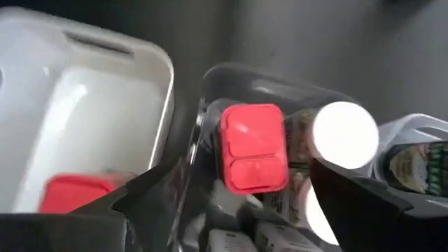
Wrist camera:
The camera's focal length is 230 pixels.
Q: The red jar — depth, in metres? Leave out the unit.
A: 0.165
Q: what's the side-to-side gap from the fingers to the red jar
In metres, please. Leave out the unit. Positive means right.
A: 0.009
